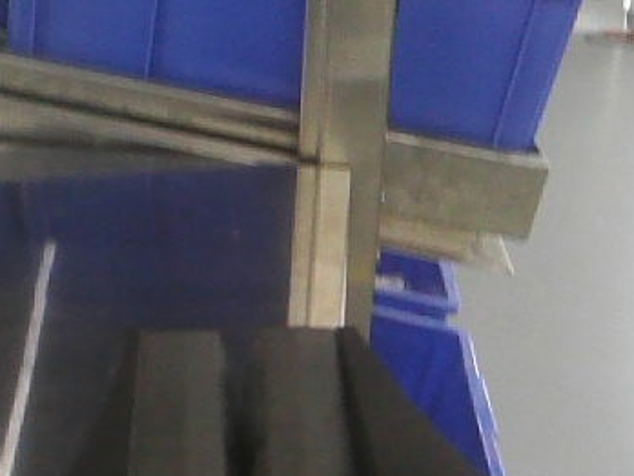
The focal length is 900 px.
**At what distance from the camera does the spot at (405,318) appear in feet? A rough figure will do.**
4

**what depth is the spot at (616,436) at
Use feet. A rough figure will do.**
5

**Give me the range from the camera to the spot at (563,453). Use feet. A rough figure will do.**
5

